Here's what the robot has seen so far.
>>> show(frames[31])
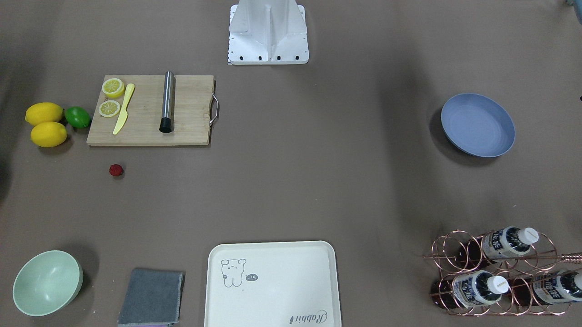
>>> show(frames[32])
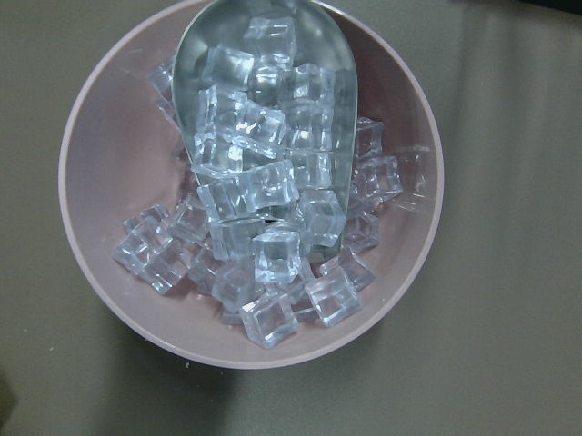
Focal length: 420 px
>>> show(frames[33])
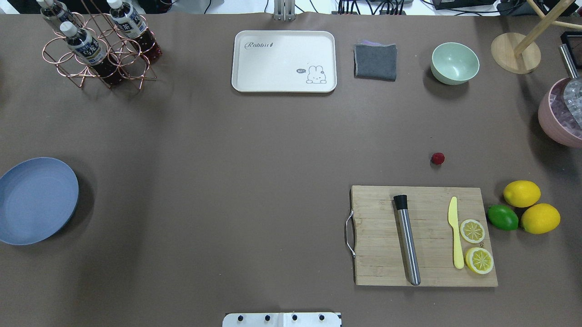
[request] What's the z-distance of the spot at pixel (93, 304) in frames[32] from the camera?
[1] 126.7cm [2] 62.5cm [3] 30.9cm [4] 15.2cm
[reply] 3
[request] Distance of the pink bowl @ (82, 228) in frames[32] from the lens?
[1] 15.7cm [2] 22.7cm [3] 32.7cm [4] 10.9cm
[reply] 2
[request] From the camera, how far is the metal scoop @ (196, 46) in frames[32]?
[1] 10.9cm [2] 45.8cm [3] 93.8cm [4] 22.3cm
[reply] 4
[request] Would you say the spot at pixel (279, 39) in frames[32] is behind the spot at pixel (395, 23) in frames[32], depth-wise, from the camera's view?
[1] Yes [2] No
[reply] 2
